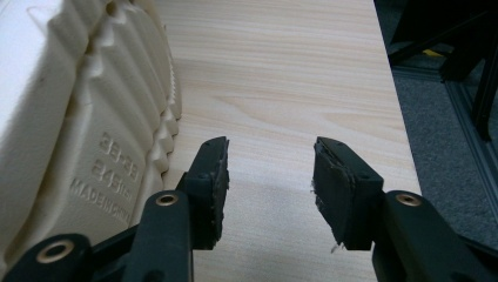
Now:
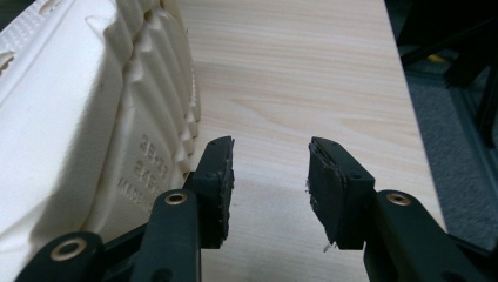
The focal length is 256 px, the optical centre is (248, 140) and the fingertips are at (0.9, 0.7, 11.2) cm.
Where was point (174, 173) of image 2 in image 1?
[148, 172]
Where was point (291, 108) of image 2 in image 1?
[275, 104]
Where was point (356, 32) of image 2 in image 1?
[343, 26]
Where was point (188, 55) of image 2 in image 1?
[165, 52]
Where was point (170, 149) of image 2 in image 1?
[143, 148]
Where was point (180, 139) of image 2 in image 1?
[156, 137]
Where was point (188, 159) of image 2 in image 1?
[166, 158]
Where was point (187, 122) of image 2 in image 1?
[164, 120]
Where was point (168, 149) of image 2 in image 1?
[139, 148]
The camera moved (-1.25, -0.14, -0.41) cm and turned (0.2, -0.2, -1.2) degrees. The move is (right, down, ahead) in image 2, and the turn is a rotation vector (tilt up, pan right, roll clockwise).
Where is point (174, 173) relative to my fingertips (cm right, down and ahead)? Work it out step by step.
Same point in image 1: (148, 172)
Lens distortion: small
Corrected for the turn = (148, 172) rotated by (-0.2, 0.2, 1.2) degrees = (148, 171)
Disparity in x = 148 - 174 = -26 px
Pixels from centre = 148 - 248 = -100 px
Depth = (focal length * move right - pixels from centre * move ahead) / disparity = (256 * (-1.25) - (-100) * (-0.41)) / (-26) = (-320 - 41) / (-26) = -361 / (-26) = 13.9 cm
Right of the camera = (x - centre x) * depth / focal length = (174 - 248) * 13.9 / 256 = -4.0 cm
Down from the camera = (y - centre y) * depth / focal length = (173 - 140) * 13.9 / 256 = 1.8 cm
From the fingertips = (right, down, depth) - fingertips = (-4.0, 1.8, 13.9) - (0.9, 0.7, 11.2) = (-4.9, 1.1, 2.7) cm
If I closed now, would that point be between the fingertips? no
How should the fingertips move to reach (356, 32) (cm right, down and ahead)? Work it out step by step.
Same point in image 1: (343, 26)
Lens distortion: small
Corrected for the turn = (343, 26) rotated by (-0.2, 0.2, 1.2) degrees = (346, 29)
Disparity in x = 346 - 356 = -10 px
Pixels from centre = 346 - 248 = 98 px
Depth = (focal length * move right - pixels from centre * move ahead) / disparity = (256 * (-1.25) - 98 * (-0.41)) / (-10) = (-320 - (-40.18)) / (-10) = -279.82 / (-10) = 28.0 cm
Right of the camera: about 11.9 cm
Down from the camera: about -12.0 cm
From the fingertips = (right, down, depth) - fingertips = (11.9, -12.0, 28.0) - (0.9, 0.7, 11.2) = (11.0, -12.7, 16.8) cm
If I closed now, would that point be between the fingertips? no
